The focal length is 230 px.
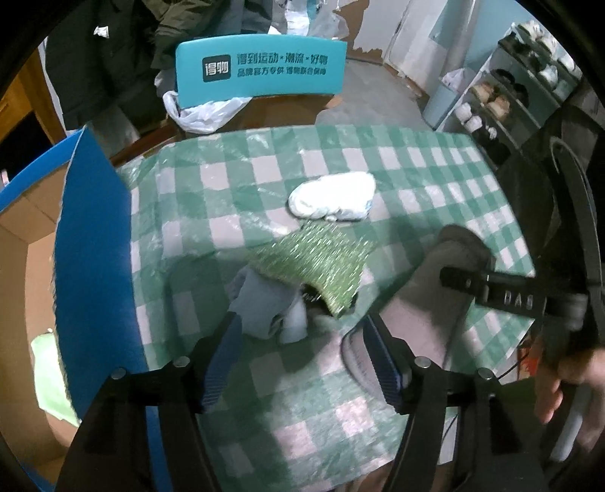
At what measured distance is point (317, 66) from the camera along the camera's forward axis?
358mm

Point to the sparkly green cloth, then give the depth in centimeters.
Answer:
(314, 265), 15.8 centimeters

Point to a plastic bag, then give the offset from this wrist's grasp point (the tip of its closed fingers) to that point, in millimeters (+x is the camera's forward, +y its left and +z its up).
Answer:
(203, 112), offset (210, 178, 295)

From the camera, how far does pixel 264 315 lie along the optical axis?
0.157 m

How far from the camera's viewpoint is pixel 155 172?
20.6 cm

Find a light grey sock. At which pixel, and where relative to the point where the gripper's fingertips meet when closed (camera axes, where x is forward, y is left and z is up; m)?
(261,303), offset (0.027, 0.028, 0.001)

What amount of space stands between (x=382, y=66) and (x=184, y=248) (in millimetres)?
1927

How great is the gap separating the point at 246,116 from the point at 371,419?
543 millimetres

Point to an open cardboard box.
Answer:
(42, 265)

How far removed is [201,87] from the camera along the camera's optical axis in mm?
309

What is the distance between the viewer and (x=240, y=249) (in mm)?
211

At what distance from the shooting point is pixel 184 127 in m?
0.349

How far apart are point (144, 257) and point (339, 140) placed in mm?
267

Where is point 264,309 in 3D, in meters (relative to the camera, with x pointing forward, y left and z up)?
(0.157, 0.026, -0.038)

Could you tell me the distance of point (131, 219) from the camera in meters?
0.197

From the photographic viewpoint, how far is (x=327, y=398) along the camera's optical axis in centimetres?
17.9

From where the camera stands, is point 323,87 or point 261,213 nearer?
point 261,213

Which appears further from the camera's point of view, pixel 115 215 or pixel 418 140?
pixel 418 140

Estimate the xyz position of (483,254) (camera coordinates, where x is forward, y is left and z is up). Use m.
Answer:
(0.199, -0.203, 0.001)

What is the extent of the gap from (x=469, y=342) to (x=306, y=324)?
21.4cm

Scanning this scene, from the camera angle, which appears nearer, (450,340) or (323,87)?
(450,340)

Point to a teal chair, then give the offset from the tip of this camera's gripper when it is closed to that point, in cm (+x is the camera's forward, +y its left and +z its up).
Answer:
(261,71), offset (19.8, 7.5, 37.8)
